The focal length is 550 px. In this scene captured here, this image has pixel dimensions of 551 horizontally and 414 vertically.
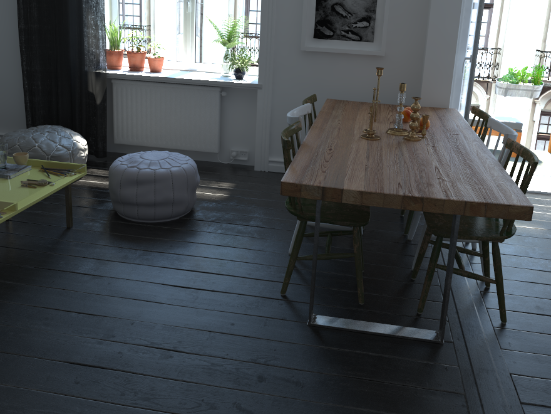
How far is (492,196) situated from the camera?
228 centimetres

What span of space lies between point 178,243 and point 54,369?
4.07 feet

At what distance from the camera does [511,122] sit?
5619mm

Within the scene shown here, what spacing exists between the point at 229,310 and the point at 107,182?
2.10m

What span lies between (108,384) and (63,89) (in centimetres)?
335

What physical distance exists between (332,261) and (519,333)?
1.05 meters

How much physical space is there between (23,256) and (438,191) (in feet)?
7.49

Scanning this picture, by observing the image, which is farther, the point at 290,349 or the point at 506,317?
the point at 506,317

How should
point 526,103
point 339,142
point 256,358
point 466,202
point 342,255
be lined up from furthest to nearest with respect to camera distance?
point 526,103
point 339,142
point 342,255
point 256,358
point 466,202

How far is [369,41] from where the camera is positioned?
14.2 ft

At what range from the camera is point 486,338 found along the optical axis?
260 cm

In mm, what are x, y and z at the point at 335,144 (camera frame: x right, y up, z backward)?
(325, 337, -2969)

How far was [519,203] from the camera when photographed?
2196 mm

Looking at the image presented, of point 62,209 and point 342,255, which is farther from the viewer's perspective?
point 62,209

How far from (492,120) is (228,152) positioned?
2.47m

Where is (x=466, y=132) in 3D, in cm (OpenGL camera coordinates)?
(120, 46, -341)

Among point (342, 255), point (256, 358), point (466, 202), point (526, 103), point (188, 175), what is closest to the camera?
point (466, 202)

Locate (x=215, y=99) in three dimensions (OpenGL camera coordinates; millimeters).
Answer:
(-529, 938, -4763)

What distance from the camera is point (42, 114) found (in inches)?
193

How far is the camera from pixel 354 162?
266cm

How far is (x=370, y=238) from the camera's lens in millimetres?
3604

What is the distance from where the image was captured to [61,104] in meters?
4.85

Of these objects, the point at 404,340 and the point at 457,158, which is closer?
the point at 404,340
